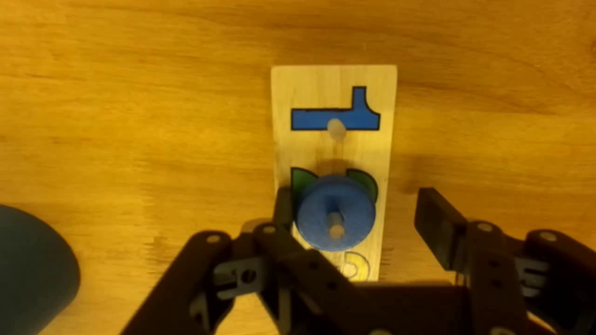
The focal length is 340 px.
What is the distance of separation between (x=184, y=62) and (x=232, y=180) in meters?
0.061

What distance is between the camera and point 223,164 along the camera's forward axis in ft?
0.565

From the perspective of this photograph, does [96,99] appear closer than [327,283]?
No

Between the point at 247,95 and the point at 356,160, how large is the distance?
6.2 cm

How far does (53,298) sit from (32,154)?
0.245 feet

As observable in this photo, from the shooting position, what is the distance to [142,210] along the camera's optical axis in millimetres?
181

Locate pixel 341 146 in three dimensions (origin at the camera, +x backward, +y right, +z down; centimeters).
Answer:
(-16.6, 2.1, -1.1)

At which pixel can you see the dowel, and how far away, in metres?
(336, 228), 0.151 metres

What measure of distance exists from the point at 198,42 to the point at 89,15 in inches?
1.85

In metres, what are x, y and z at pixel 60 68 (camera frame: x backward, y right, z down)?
(-0.155, -0.108, -0.046)

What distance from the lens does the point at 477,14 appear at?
0.488ft

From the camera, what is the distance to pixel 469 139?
0.169m

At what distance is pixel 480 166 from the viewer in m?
0.174

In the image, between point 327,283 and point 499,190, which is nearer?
point 327,283

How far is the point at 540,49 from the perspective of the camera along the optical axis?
6.06 inches

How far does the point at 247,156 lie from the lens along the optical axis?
0.560ft

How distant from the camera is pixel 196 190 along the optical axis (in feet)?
0.581

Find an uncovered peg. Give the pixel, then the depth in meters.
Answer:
[336, 128], 0.163 meters

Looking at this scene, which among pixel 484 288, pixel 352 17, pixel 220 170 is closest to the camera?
pixel 484 288
